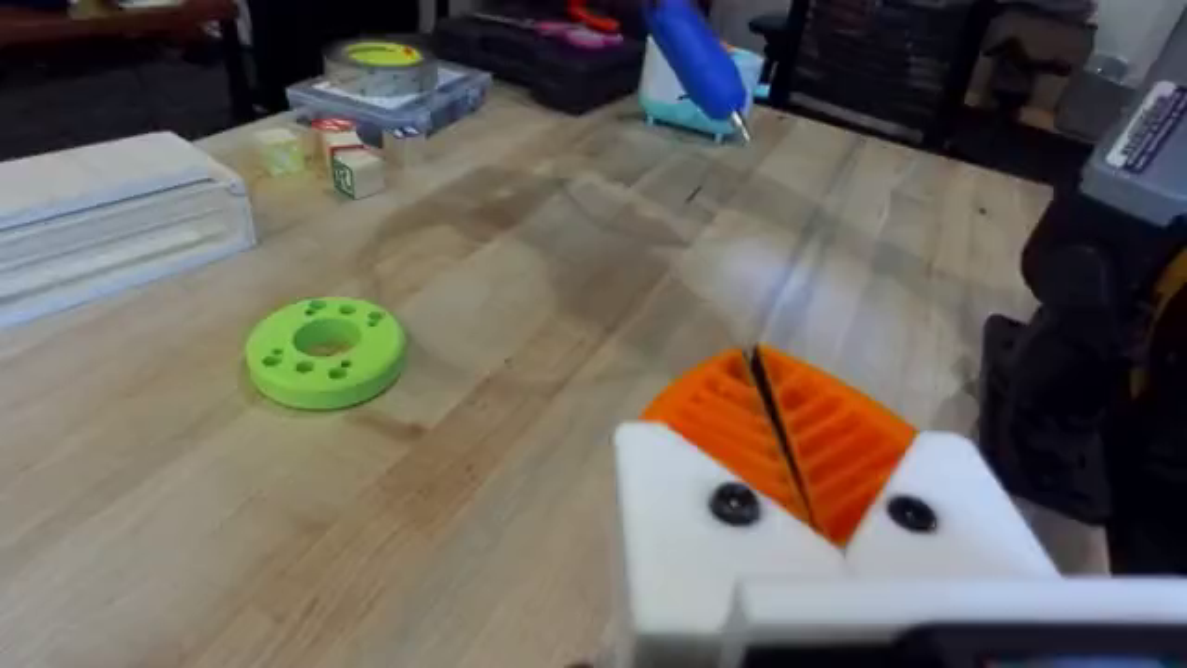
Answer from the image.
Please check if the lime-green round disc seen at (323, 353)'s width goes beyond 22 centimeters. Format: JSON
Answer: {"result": false}
